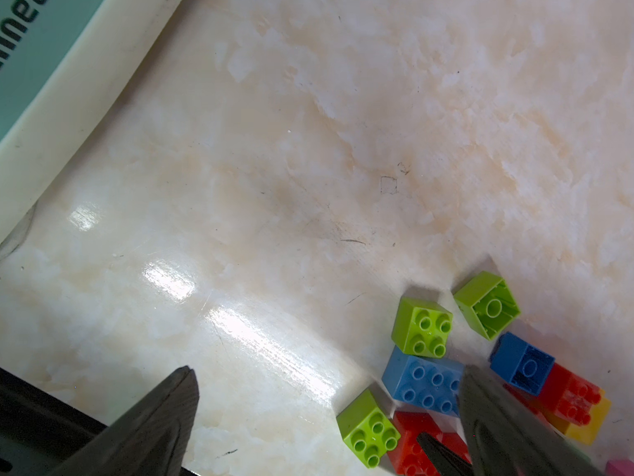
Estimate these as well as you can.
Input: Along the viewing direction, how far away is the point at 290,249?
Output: It's 0.185 m away.
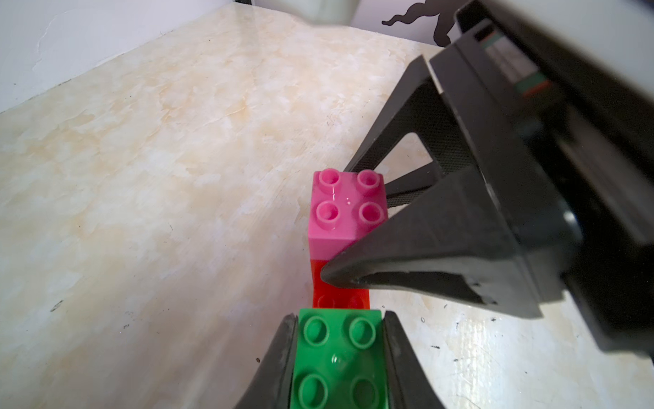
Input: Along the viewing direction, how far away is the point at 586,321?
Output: It's 0.050 m away.
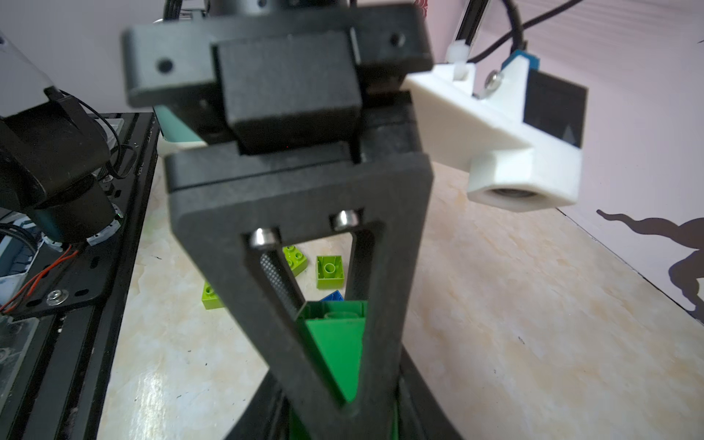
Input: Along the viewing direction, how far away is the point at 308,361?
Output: It's 0.064 m away.
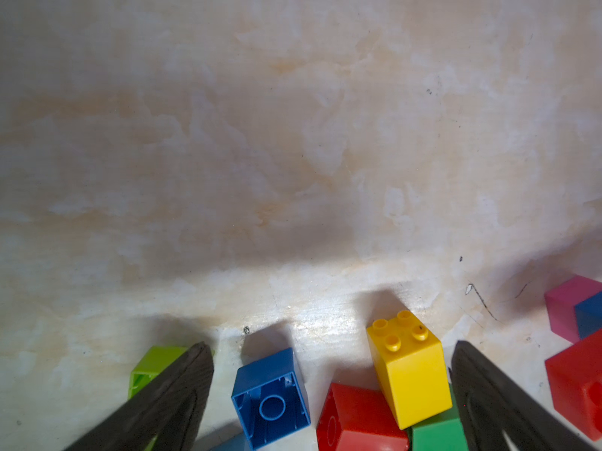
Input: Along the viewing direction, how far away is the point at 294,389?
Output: It's 0.141 m away.
